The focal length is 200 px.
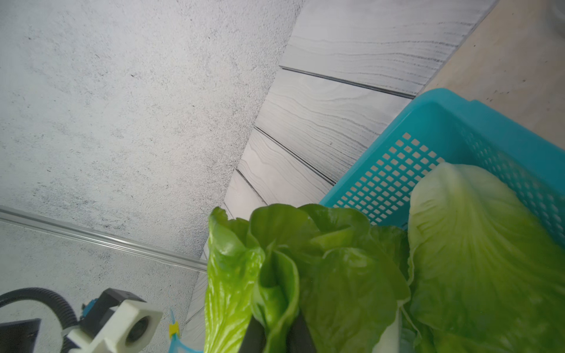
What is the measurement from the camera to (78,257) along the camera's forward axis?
0.574 meters

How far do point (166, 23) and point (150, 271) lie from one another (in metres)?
0.642

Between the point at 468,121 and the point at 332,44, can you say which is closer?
the point at 468,121

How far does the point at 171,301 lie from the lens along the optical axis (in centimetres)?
62.4

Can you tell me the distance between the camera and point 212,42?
36.1 cm

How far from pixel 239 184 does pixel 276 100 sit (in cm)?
22.8

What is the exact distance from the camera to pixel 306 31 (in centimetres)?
34.1

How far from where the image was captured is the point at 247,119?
1.444 feet

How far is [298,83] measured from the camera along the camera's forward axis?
387 mm

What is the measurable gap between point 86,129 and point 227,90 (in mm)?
320

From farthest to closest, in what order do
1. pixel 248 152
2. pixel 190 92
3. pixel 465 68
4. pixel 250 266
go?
pixel 248 152
pixel 190 92
pixel 465 68
pixel 250 266

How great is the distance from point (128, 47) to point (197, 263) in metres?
0.602

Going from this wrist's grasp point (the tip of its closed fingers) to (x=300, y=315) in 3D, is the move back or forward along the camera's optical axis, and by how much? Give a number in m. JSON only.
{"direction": "back", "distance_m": 0.021}

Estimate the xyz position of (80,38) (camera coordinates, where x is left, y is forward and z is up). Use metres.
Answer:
(0.343, 0.342, 0.241)

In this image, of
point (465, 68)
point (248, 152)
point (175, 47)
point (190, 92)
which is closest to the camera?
point (465, 68)

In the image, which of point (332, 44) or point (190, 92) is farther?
point (190, 92)

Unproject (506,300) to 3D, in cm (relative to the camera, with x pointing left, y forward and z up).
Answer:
(-12.5, 10.8, -5.7)

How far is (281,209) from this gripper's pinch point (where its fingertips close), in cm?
4.1

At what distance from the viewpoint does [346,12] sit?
313mm

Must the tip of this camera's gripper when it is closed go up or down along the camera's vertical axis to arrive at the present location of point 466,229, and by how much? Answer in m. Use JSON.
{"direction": "up", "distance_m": 0.024}

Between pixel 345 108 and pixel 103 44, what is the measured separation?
451mm

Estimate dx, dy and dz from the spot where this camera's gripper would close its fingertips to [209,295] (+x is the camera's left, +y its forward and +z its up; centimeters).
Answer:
(3.6, 0.5, 0.0)

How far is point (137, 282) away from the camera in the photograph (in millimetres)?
611

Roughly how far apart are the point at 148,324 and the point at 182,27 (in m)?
0.414

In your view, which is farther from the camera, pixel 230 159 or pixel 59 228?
pixel 59 228

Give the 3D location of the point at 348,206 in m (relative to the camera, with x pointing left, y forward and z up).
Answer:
(-0.111, 0.313, -0.029)

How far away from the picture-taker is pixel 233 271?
0.094 metres
